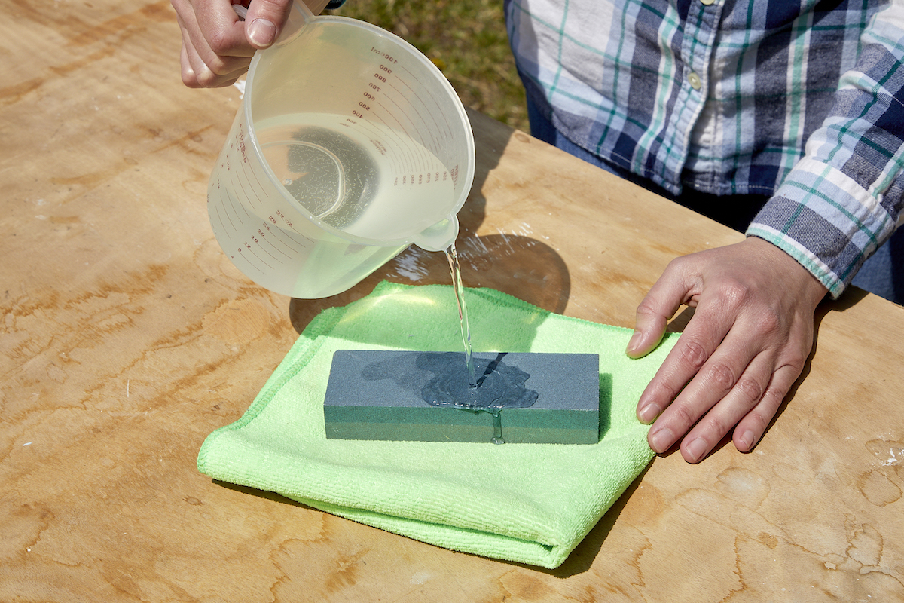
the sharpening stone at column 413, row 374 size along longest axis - 20 cm
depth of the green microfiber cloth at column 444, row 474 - 77 cm
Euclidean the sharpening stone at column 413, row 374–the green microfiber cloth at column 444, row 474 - 8 cm
